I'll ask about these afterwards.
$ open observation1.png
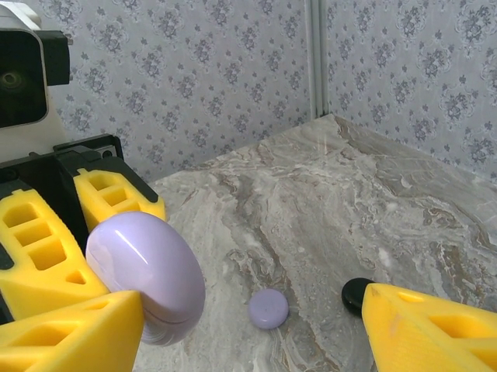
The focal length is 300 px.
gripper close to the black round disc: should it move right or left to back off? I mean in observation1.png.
left
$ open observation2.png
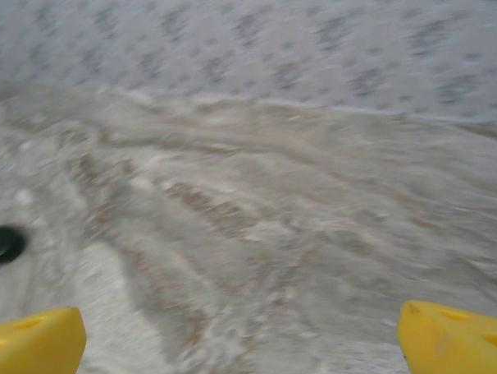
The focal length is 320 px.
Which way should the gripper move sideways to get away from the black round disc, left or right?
right
